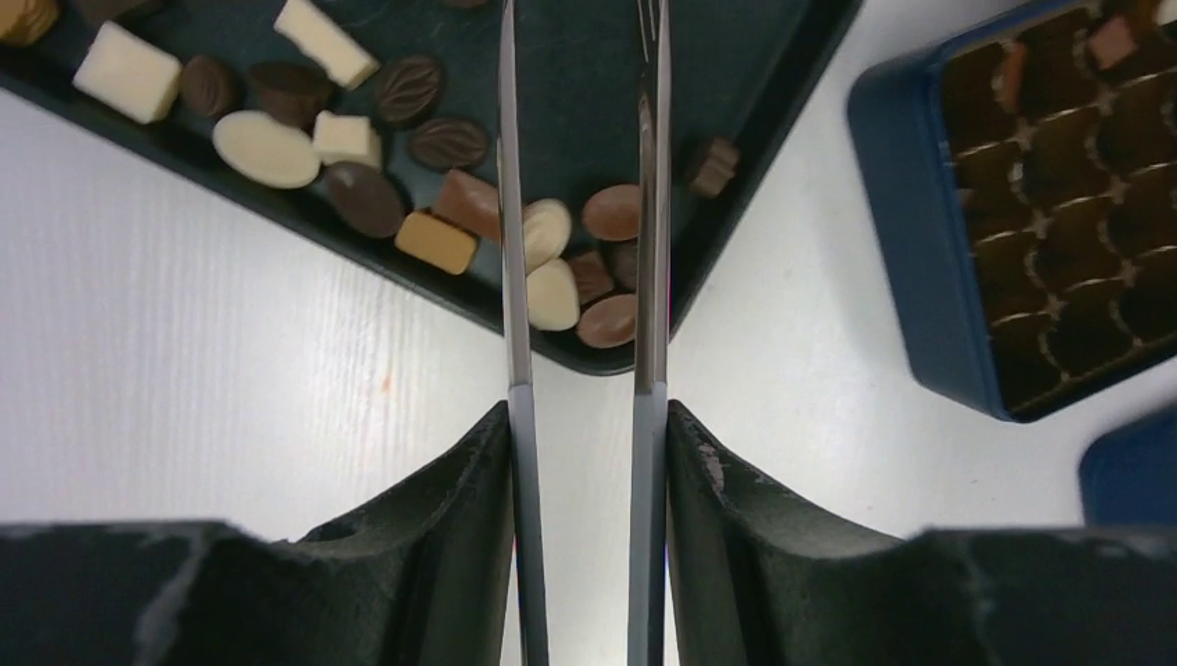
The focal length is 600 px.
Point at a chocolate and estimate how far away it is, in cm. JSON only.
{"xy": [361, 193], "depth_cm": 25.0}
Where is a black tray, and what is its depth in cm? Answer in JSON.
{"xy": [754, 45], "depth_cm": 28.2}
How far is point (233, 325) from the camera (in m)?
0.270
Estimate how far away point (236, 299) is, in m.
0.268
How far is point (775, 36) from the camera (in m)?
0.283
